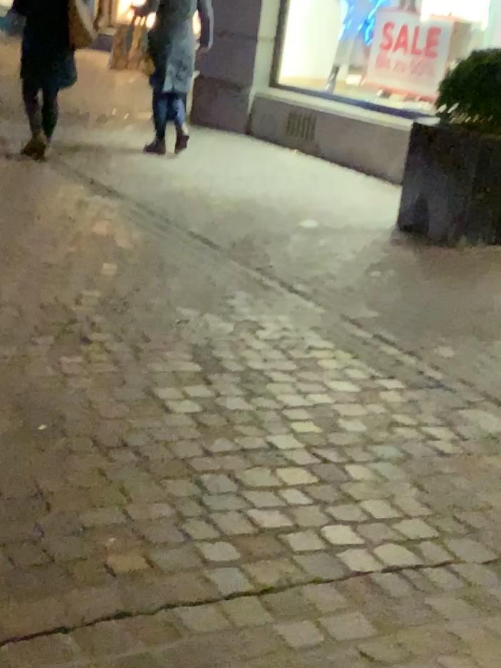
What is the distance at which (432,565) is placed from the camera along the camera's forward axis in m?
2.73

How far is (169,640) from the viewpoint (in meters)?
2.25

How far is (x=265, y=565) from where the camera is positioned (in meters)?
2.60

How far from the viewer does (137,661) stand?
2.17 metres

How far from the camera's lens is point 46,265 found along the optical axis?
15.8 ft

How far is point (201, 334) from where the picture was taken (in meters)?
4.22

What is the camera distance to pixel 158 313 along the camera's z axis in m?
4.39

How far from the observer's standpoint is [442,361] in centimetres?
440
